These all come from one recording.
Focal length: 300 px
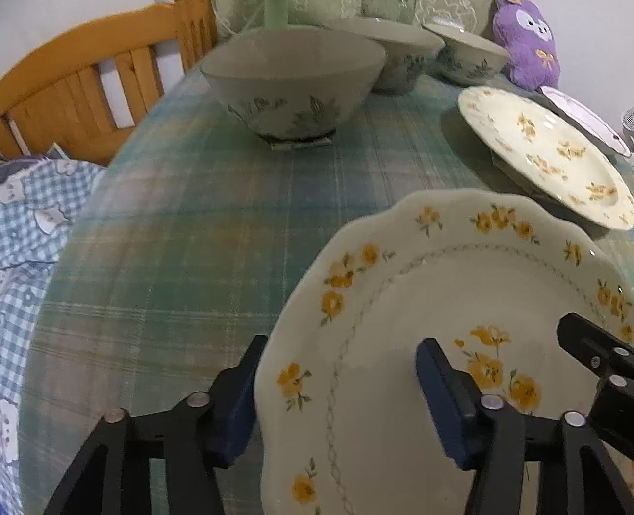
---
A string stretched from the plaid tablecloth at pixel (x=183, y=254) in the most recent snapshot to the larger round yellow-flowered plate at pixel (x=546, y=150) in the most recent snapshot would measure 13.3 inches.
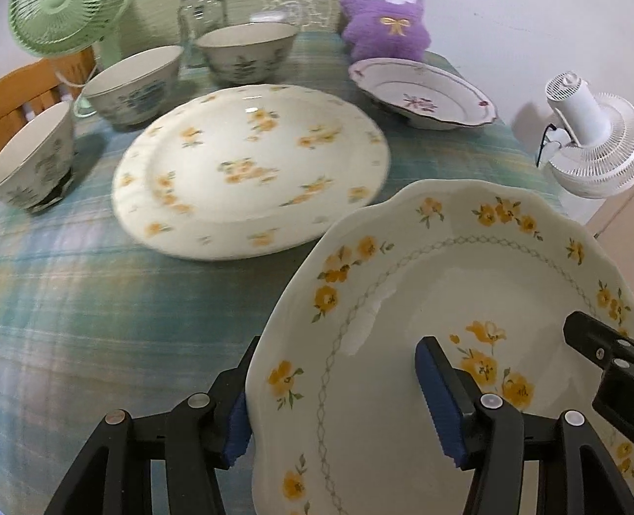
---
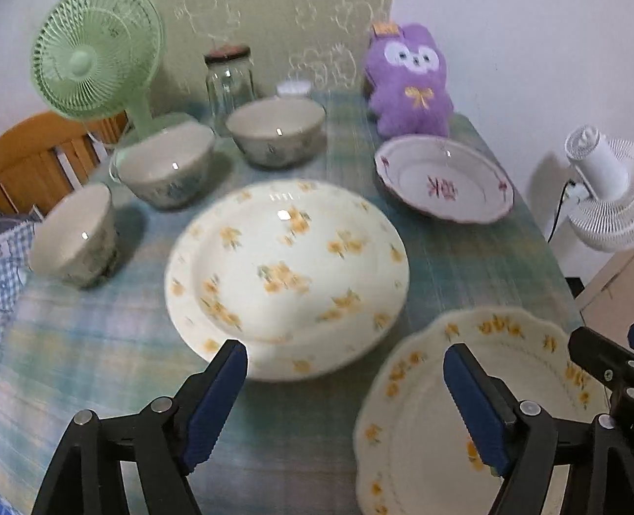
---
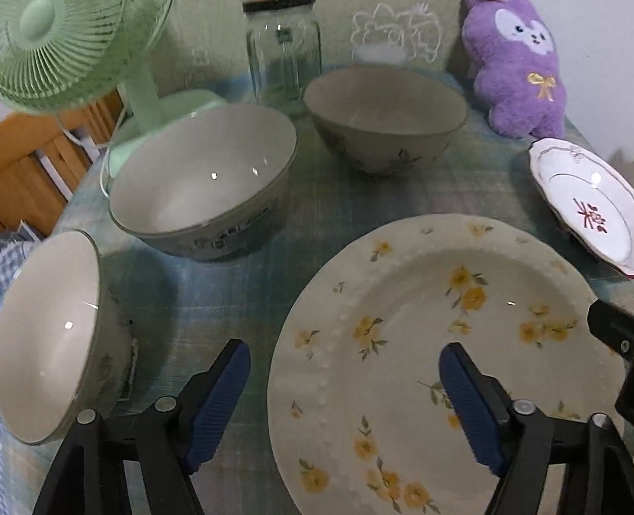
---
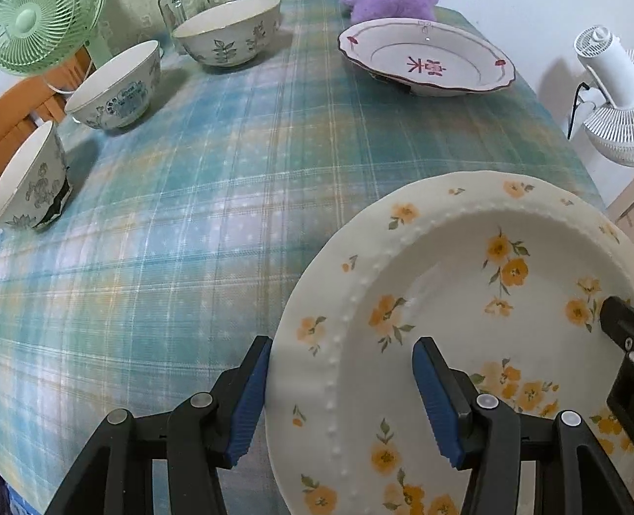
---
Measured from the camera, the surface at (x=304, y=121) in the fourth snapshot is 11.9 inches away.
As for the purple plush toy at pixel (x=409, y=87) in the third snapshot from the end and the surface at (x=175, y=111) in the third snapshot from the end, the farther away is the surface at (x=175, y=111) in the third snapshot from the end.
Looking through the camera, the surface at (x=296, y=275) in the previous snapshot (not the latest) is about 7.7 inches away.
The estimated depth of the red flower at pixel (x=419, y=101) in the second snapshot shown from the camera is 12.4 inches.
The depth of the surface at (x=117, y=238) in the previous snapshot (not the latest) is 9.1 inches.
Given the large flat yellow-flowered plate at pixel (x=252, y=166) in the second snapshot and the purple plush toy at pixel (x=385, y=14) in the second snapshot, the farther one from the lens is the purple plush toy.
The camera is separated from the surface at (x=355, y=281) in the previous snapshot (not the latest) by 6.0 inches.
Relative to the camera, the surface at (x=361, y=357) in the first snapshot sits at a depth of 4.4 inches.
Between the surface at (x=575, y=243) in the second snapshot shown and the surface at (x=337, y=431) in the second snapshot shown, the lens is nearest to the surface at (x=337, y=431) in the second snapshot shown.
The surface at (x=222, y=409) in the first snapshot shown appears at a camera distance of 2.9 inches.
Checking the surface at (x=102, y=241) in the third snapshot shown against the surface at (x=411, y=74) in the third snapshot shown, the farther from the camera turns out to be the surface at (x=411, y=74) in the third snapshot shown.
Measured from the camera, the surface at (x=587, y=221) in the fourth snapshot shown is 7.8 inches away.
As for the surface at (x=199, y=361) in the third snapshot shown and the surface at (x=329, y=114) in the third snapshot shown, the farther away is the surface at (x=329, y=114) in the third snapshot shown.
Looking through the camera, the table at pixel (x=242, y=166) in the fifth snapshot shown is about 8.4 inches away.
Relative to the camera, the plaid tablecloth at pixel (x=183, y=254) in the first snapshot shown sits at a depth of 6.2 inches.
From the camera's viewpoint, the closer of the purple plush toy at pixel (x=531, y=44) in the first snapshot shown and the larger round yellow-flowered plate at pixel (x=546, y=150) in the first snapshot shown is the larger round yellow-flowered plate.
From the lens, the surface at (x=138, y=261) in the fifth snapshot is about 7.5 inches away.
